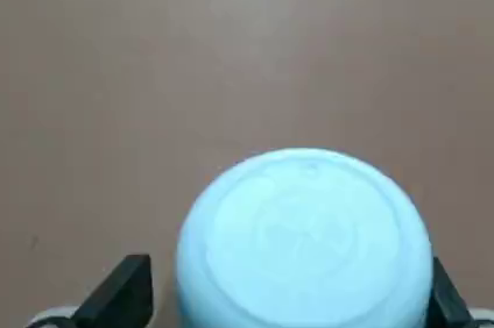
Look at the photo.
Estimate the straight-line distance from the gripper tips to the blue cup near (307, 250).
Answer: 58 millimeters.
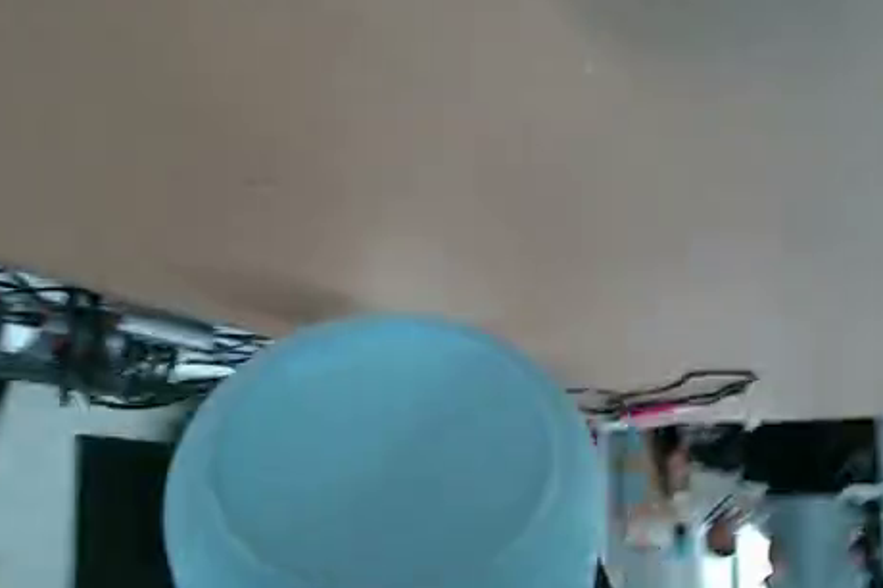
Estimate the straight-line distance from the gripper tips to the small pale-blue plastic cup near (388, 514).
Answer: 70 millimeters.
